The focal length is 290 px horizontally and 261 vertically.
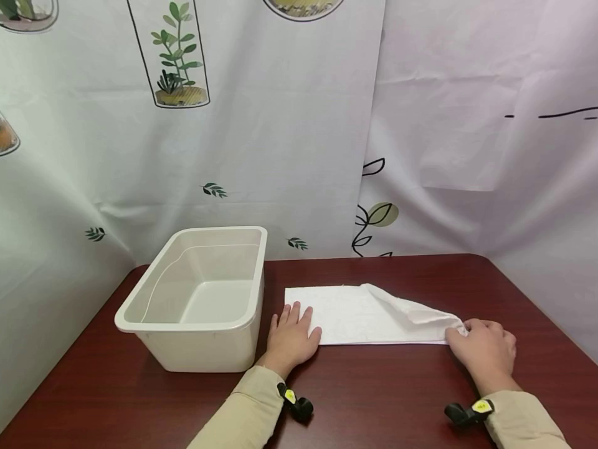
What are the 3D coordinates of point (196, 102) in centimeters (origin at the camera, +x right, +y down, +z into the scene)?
(-20.7, -27.4, 56.4)

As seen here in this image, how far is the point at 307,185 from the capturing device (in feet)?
2.304

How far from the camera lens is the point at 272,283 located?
75.8cm

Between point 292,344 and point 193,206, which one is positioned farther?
point 193,206

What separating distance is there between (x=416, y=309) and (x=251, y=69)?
0.596 m

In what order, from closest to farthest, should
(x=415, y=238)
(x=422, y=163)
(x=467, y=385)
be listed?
(x=467, y=385), (x=422, y=163), (x=415, y=238)

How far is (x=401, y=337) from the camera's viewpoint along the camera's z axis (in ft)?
1.895

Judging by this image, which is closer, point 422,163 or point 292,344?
point 292,344

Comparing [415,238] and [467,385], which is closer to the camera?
[467,385]

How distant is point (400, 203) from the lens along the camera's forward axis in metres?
0.747

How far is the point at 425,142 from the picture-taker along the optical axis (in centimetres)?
65.0

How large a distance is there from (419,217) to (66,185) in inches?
31.81

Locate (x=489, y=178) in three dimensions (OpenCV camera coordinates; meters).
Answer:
(0.393, -0.106, 0.635)

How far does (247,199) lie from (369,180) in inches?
11.87

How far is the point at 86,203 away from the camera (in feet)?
1.948

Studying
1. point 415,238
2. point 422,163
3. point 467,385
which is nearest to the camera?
point 467,385

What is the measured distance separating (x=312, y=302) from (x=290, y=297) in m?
0.056

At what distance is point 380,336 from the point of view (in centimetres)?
57.9

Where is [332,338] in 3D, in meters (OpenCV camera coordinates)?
(0.066, 0.251, 0.578)

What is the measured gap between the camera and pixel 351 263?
0.838 meters

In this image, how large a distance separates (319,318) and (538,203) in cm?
49.9

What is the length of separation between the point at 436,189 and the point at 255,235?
0.439 m

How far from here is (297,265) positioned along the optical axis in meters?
0.867
